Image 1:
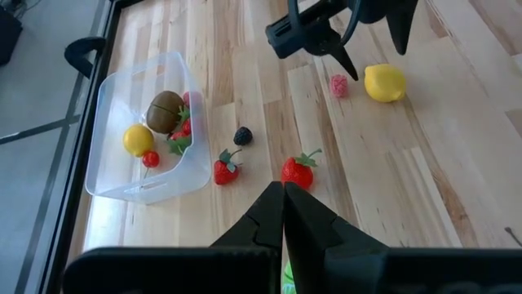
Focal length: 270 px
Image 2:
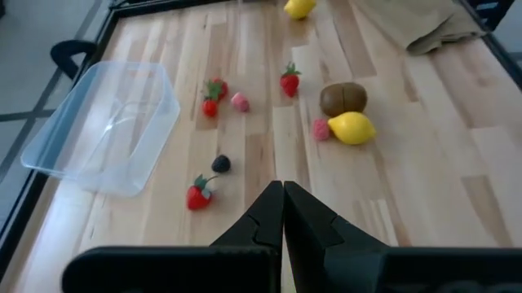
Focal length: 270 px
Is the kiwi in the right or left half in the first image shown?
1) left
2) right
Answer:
1)
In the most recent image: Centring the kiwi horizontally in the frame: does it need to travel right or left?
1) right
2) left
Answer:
2)
